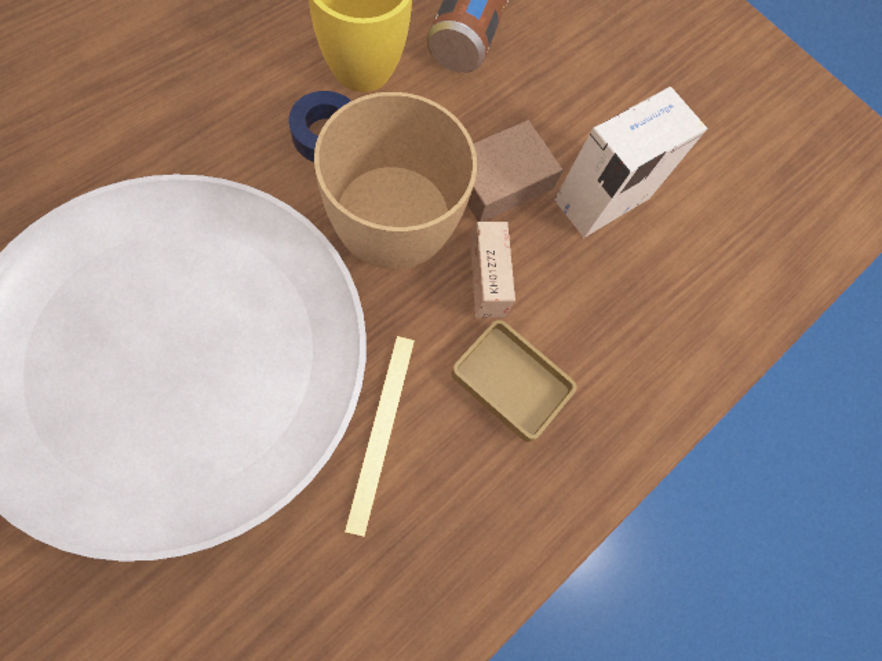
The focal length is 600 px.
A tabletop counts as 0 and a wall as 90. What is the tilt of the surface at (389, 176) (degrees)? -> 0
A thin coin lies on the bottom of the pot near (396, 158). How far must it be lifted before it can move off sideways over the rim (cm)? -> 8
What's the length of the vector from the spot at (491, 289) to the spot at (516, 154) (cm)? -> 12
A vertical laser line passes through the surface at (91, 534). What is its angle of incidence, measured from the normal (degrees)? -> 30
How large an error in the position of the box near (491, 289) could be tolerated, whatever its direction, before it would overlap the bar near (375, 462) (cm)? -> 5
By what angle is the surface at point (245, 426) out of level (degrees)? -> 0
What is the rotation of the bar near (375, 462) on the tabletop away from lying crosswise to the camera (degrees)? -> 77
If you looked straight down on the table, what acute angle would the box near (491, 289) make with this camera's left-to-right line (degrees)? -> 87
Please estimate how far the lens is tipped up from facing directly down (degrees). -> 20
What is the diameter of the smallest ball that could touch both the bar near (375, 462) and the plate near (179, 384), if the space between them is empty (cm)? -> 2
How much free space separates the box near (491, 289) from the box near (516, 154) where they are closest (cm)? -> 2
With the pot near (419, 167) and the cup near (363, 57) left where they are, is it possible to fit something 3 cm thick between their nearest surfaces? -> Yes
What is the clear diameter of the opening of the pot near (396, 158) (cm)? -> 11
